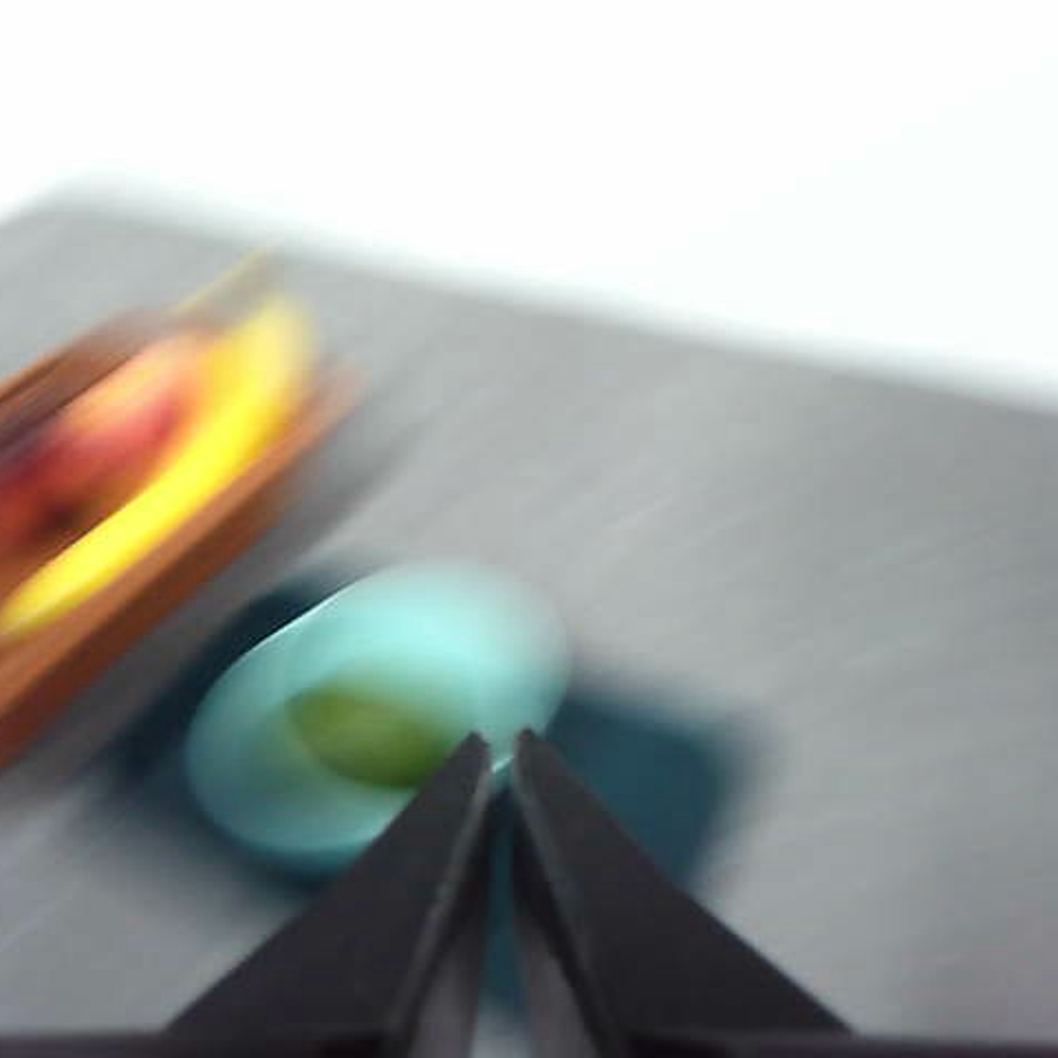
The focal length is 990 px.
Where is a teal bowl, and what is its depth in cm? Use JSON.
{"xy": [298, 765], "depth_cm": 39.9}
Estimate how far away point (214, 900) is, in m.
0.401
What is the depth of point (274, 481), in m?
0.540
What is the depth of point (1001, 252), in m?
0.607
